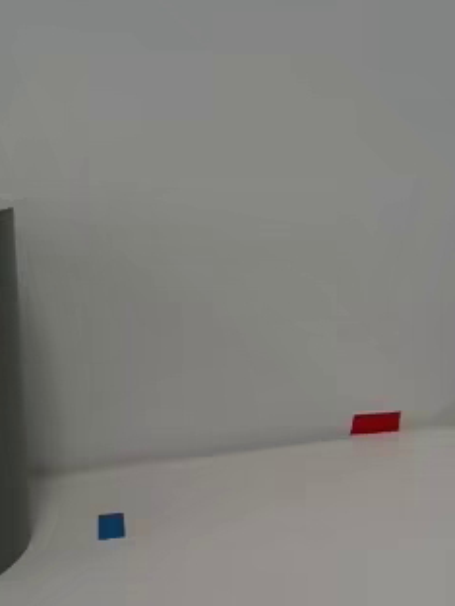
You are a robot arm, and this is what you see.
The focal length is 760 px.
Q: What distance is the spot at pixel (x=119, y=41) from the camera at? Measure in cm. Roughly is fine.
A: Approximately 56 cm.
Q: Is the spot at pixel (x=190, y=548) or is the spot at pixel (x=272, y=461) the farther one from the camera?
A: The spot at pixel (x=272, y=461).
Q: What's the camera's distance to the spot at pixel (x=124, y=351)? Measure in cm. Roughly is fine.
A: Approximately 61 cm.
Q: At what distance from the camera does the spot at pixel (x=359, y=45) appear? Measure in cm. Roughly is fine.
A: Approximately 59 cm.
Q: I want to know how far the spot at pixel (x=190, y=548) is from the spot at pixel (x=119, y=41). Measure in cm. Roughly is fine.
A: Approximately 35 cm.
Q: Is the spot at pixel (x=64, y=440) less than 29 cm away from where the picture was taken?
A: No.
